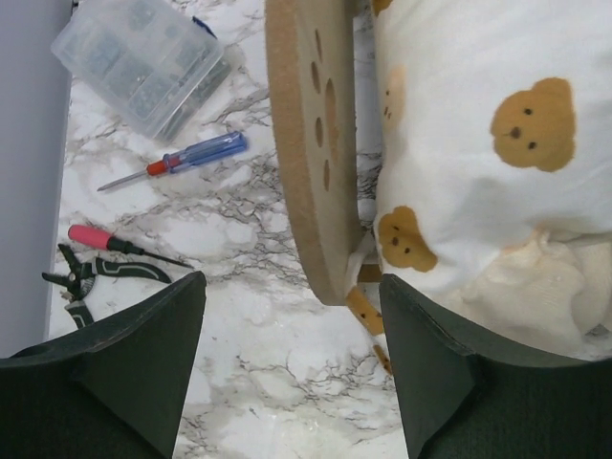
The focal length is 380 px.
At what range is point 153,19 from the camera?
1.473ft

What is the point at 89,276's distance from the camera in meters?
0.44

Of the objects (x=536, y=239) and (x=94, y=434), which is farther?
(x=536, y=239)

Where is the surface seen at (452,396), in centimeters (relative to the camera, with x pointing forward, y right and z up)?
(7.6, 2.9, -3.3)

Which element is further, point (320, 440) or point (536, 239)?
point (320, 440)

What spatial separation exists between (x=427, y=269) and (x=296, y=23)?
0.14m

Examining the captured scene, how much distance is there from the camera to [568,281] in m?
0.19

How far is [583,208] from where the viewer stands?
176 millimetres

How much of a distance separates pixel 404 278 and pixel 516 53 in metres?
0.12

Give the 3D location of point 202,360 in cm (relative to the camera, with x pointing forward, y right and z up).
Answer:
(39.7, -11.4, -13.4)

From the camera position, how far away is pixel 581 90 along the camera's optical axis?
0.522 ft

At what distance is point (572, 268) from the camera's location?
198 mm

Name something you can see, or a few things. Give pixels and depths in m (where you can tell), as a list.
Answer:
- clear plastic parts box (143, 62)
- blue screwdriver (191, 158): 0.420 m
- bear-print cushion (478, 115): 0.174 m

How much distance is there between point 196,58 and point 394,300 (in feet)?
1.31

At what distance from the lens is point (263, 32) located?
44.5cm

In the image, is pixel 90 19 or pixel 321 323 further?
pixel 90 19

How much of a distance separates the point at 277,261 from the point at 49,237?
327mm

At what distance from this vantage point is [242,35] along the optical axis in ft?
1.48
